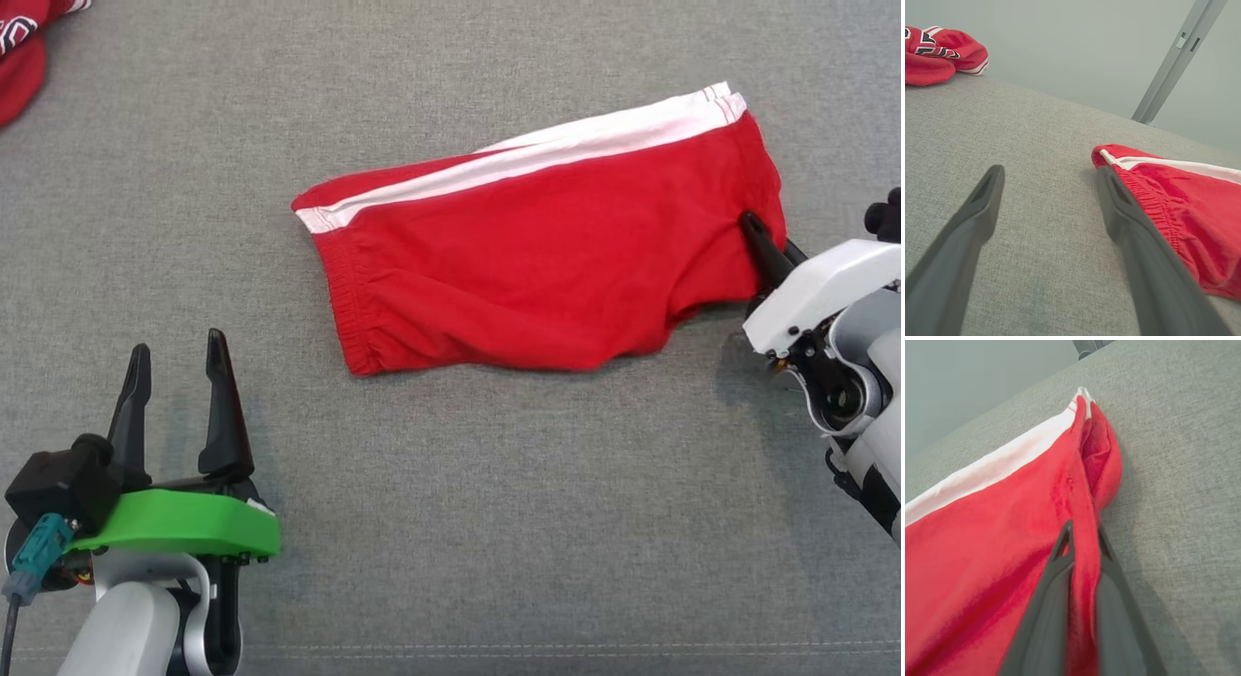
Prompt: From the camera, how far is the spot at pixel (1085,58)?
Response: 63.2 centimetres or so.

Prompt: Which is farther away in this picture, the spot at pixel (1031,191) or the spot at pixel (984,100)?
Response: Farther: the spot at pixel (984,100)

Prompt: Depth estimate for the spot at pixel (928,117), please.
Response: That's 23.7 centimetres.

